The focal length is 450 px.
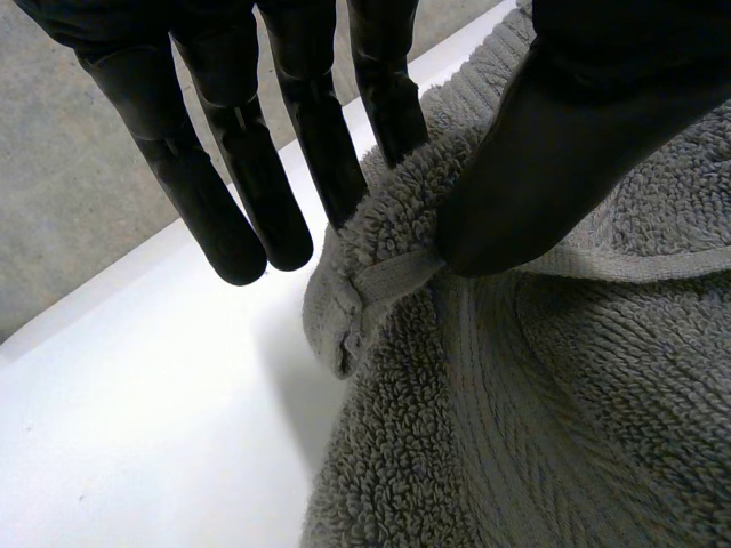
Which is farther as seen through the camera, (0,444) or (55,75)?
(55,75)

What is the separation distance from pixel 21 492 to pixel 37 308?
12.29 inches

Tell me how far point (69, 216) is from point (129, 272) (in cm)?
9.7

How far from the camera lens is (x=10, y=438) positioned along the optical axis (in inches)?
15.83

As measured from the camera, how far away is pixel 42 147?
20.70 inches

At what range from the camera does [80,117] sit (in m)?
0.531

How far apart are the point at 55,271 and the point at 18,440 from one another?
0.246 meters

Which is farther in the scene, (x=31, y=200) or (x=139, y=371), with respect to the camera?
(x=31, y=200)

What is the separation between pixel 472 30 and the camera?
0.669 metres

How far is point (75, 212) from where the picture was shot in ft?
1.826

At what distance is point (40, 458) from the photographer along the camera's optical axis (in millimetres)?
359

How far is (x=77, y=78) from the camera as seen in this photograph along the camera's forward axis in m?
0.519

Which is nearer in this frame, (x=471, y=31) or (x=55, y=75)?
(x=55, y=75)

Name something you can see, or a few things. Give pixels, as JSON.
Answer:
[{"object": "hem", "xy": [395, 277]}]

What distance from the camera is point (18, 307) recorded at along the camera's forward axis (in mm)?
562

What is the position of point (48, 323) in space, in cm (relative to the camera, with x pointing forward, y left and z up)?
(56.6, 40.5, -5.9)

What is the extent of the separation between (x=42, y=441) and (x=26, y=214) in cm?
30.3

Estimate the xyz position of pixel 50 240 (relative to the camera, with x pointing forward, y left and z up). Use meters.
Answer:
(0.555, 0.394, 0.047)
